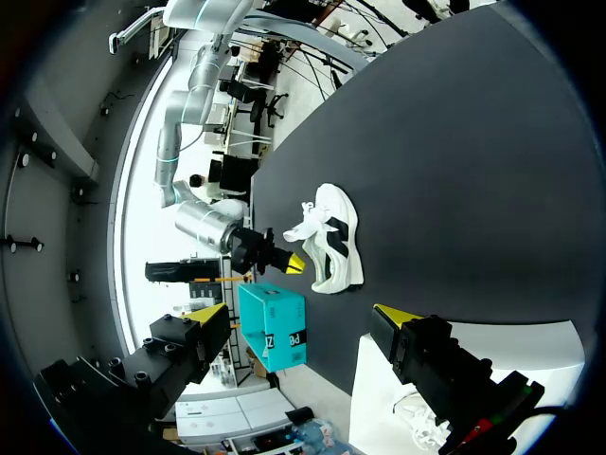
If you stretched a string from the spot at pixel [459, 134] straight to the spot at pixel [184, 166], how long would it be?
Roughly 385 cm.

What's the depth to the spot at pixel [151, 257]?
Roughly 267 cm.

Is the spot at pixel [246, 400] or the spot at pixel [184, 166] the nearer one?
The spot at pixel [246, 400], by the look of it.

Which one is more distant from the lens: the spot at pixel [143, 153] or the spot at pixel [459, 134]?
Looks like the spot at pixel [143, 153].

